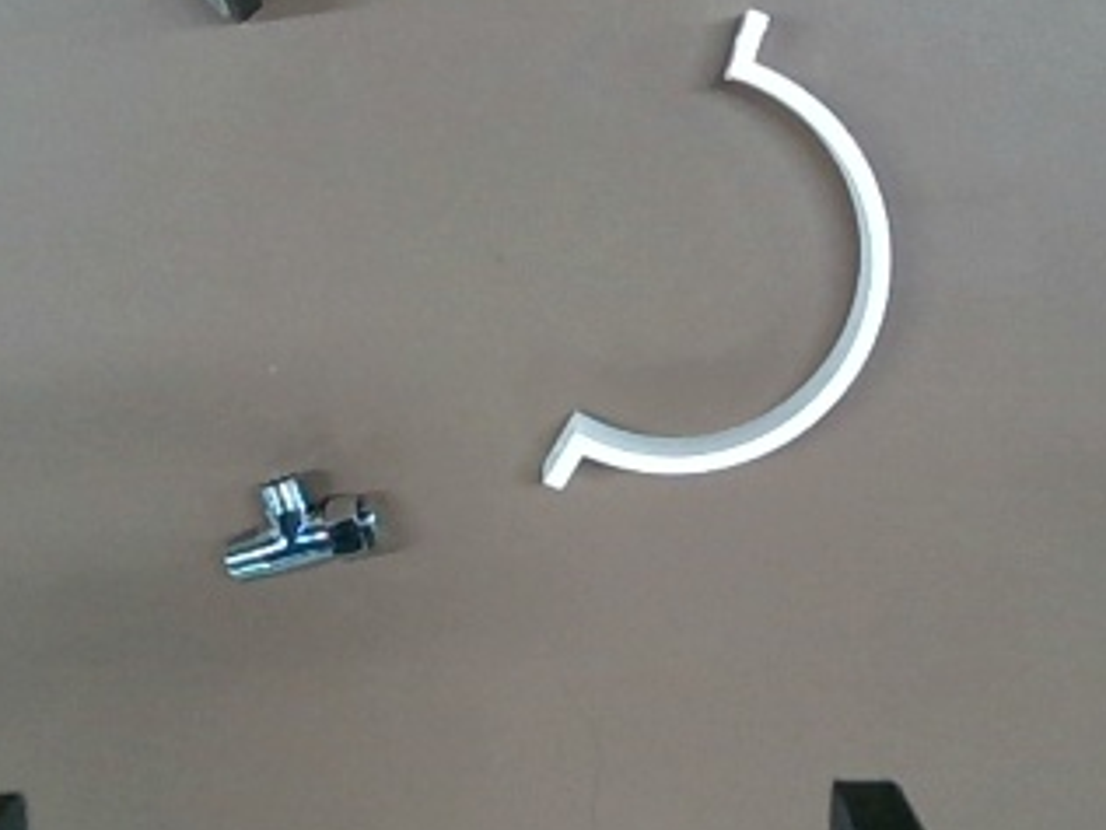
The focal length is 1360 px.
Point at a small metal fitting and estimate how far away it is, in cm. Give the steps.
Pixel: (337, 527)
Edges: (236, 535), (372, 504)
Size in the image = sqrt((372 - 236)^2 + (535 - 504)^2) = 139 px
Real size ≈ 5.7 cm
Distance from the camera = focal length * real size / size in the image = 1360 * 5.7 / 139 = 55.8 cm
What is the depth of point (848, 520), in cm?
53.6
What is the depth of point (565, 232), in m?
0.526
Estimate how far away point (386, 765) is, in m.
0.559
